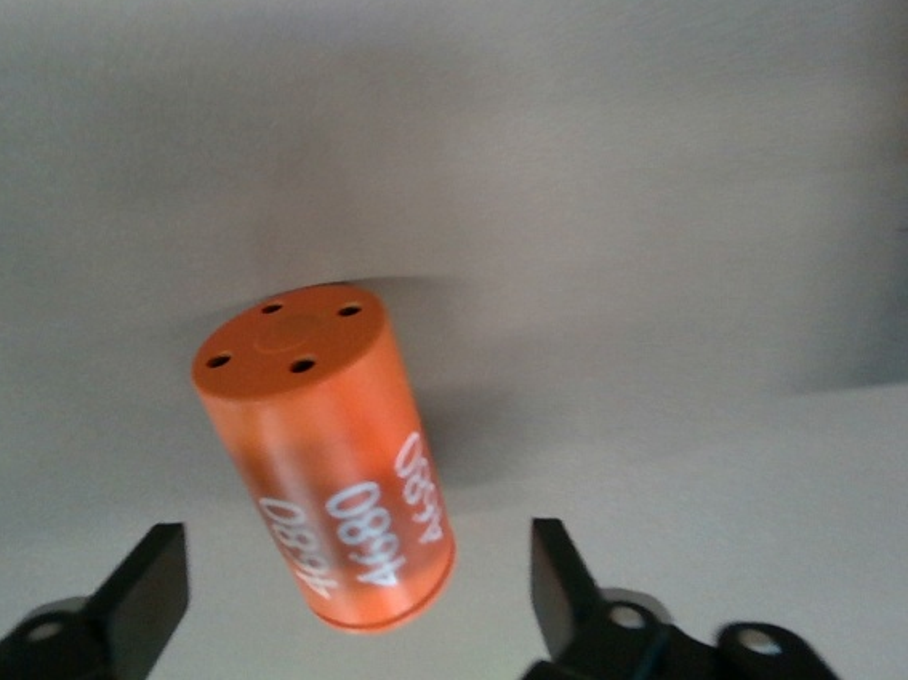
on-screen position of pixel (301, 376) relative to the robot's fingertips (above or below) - Above.
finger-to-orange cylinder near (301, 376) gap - 2.4 inches.
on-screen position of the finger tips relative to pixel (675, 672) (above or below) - Above.
